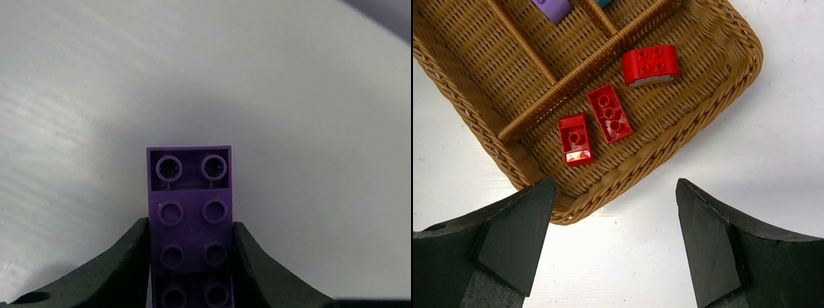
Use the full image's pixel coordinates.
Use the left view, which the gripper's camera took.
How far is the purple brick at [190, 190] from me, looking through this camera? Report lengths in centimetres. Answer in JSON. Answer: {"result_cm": 13.0}
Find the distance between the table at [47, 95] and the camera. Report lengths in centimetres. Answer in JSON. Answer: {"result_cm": 14.1}
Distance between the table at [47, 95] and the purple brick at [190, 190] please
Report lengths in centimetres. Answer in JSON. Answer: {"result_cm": 6.5}
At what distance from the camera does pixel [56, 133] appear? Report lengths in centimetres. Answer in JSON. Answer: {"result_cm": 14.2}
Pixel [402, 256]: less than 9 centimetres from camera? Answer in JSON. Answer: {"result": false}
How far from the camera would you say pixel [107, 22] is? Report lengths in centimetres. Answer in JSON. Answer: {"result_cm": 14.5}
